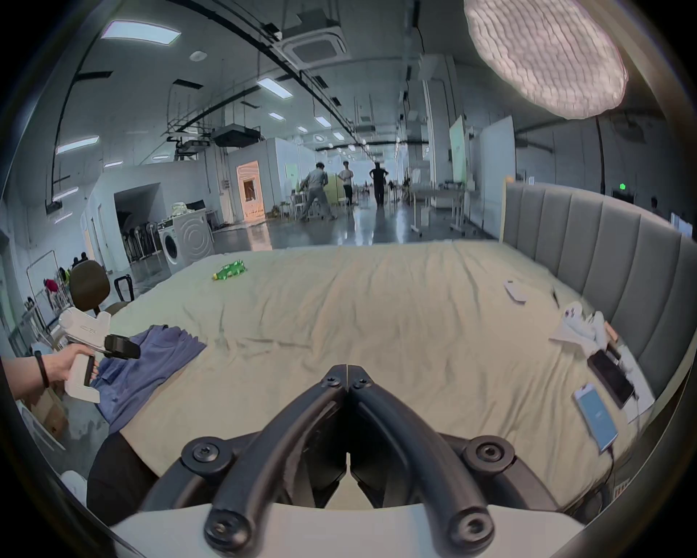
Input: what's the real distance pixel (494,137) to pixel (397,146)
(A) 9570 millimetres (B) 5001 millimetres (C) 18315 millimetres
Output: (B) 5001 millimetres
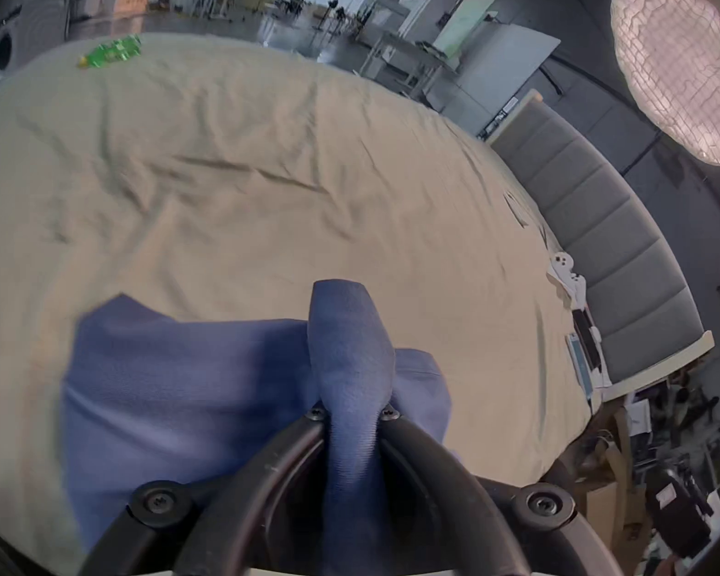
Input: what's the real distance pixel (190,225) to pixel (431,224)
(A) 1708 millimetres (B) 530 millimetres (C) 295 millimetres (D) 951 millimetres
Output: (C) 295 millimetres
